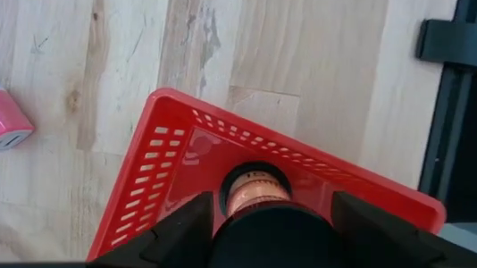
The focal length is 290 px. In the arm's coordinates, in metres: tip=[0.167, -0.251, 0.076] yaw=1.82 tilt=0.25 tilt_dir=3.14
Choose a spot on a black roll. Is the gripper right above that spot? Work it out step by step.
Black roll: at (279, 254)
Spot straight below the gripper: (271, 200)
Error right in the picture ≈ -0.003 m
Error up in the picture ≈ -0.007 m
Picture right, in the arm's axes = (cos(yaw), sin(yaw)) = (cos(1.82), sin(1.82)) = (-0.247, 0.969)
Picture up, in the arm's axes = (-sin(yaw), cos(yaw)) = (-0.969, -0.247)
Move = error right * picture right + error up * picture up = -0.003 * (-0.247, 0.969) + (-0.007) * (-0.969, -0.247) = (0.008, -0.001) m
Target = tip + move = (0.167, -0.251) + (0.008, -0.001) = (0.175, -0.252) m
Distance to move = sqrt(0.008^2 + (-0.001)^2) = 0.008 m
Lined up (within 0.02 m)? 0.008 < 0.02, so yes
